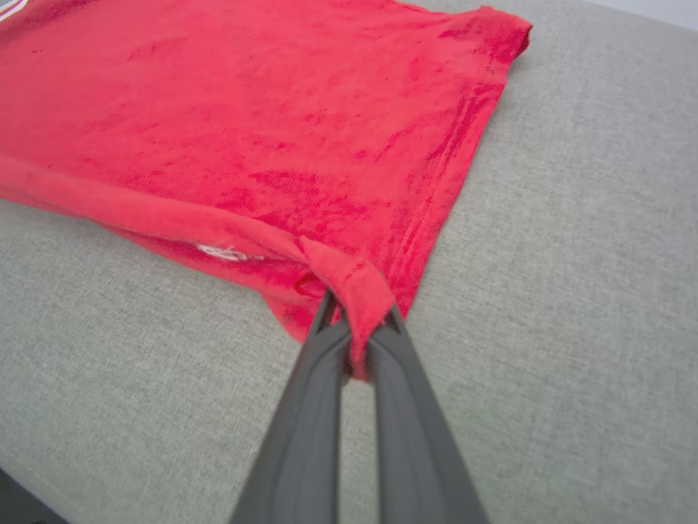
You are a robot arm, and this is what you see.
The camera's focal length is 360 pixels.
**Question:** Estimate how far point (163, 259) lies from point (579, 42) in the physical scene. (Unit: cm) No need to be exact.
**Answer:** about 33 centimetres

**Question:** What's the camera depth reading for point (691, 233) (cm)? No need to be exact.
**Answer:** about 19 centimetres

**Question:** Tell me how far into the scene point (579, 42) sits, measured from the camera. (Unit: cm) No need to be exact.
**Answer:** about 26 centimetres

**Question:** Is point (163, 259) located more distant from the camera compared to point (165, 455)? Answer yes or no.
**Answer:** yes

